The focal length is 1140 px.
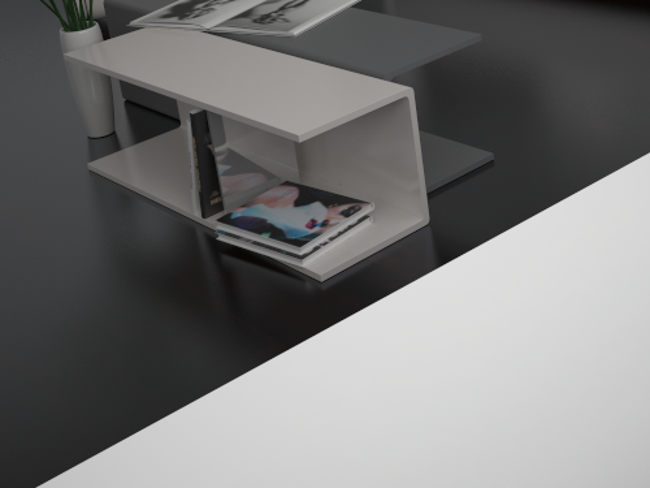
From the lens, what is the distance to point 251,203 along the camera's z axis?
2575mm

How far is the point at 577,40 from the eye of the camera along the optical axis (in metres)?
3.38

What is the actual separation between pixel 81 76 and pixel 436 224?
1.19 metres

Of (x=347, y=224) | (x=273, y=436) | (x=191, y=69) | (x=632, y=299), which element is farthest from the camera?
(x=191, y=69)

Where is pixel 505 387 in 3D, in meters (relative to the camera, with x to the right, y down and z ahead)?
(0.07, 0.05, 0.43)

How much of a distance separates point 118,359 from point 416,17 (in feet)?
6.62

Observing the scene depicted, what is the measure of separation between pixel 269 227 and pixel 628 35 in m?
1.49

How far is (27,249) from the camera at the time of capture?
2.66 meters

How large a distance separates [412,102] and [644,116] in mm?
773

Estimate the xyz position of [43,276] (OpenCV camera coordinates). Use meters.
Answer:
(-0.59, 0.06, 2.53)

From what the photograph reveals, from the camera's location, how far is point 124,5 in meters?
3.26

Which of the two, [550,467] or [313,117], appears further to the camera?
[313,117]

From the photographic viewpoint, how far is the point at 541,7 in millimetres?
3740

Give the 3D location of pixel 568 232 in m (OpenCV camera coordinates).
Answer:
(0.11, 0.00, 0.52)

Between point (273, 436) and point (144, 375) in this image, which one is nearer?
point (273, 436)

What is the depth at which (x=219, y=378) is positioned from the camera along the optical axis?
208 cm

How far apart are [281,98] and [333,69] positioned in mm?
176

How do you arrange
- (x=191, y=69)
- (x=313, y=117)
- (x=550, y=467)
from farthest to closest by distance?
(x=191, y=69) → (x=313, y=117) → (x=550, y=467)

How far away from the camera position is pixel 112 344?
2242 millimetres

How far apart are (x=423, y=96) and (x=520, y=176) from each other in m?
0.62

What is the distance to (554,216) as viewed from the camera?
1.76ft

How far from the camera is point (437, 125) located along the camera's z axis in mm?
2950
